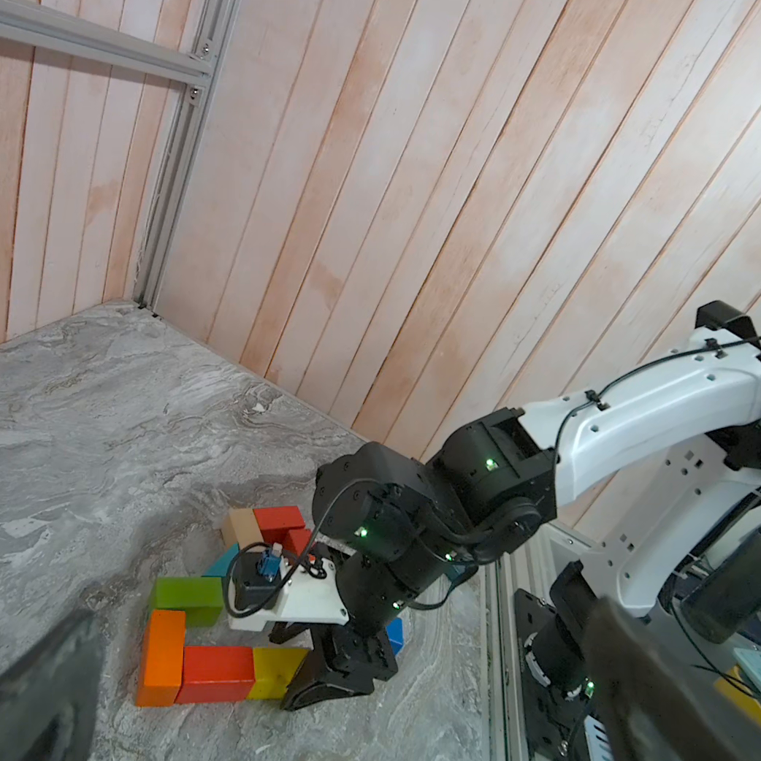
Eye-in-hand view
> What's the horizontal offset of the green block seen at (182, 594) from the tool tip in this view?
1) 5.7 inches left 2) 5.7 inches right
1) 5.7 inches left
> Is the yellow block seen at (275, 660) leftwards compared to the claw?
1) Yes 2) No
1) Yes
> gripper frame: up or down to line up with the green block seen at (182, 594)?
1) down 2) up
1) down
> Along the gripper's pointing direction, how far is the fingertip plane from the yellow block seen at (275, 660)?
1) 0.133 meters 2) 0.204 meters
2) 0.204 meters
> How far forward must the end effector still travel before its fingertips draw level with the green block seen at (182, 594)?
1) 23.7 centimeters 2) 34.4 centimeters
1) 23.7 centimeters
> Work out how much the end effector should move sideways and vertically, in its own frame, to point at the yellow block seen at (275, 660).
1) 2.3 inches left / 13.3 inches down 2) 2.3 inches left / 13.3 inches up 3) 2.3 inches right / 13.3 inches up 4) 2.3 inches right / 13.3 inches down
1) 2.3 inches left / 13.3 inches down
